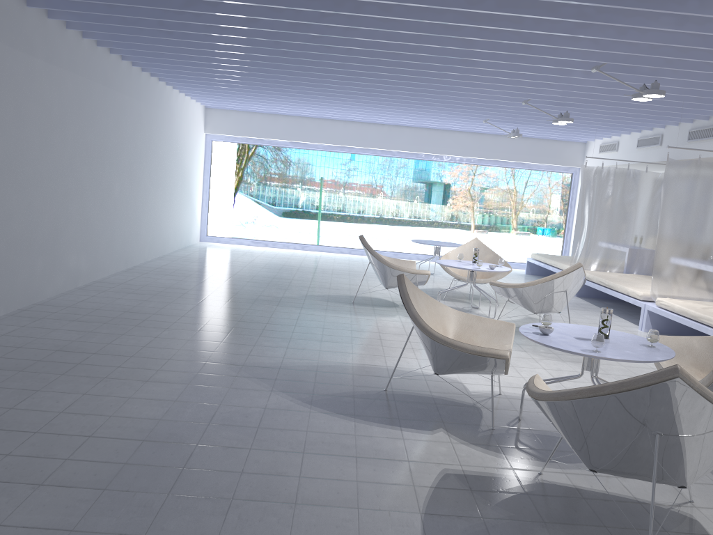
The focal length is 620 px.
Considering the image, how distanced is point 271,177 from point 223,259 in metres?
4.12

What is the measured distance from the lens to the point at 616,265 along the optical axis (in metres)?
8.86

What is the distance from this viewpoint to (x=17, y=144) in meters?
4.96

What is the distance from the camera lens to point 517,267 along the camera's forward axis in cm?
1181

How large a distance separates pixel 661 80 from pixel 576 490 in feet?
14.6

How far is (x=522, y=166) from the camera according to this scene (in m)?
11.6

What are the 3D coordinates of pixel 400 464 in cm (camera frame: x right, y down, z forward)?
(21, 92, 288)

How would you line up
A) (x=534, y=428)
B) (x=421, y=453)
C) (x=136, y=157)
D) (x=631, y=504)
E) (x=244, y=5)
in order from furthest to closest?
(x=136, y=157), (x=244, y=5), (x=534, y=428), (x=421, y=453), (x=631, y=504)

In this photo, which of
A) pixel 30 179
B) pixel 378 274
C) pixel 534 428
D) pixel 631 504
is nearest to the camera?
pixel 631 504

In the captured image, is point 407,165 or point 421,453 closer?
point 421,453

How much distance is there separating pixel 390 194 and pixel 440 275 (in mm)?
3843

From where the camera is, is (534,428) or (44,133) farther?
(44,133)

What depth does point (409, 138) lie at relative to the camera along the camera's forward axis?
1133cm

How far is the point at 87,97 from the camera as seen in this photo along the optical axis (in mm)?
6180

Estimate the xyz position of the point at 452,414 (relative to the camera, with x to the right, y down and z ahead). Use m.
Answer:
(0.57, 0.86, 3.62)

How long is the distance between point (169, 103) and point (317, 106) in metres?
2.27

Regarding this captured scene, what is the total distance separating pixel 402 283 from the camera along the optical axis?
3.77 metres

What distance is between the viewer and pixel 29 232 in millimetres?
5265

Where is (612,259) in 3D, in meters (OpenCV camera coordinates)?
(3.67, -0.11, 8.86)

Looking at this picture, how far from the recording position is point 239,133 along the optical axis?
11.3 m

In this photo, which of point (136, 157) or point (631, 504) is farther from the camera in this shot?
point (136, 157)

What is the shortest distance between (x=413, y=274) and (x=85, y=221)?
345cm

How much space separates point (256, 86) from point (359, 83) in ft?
5.01
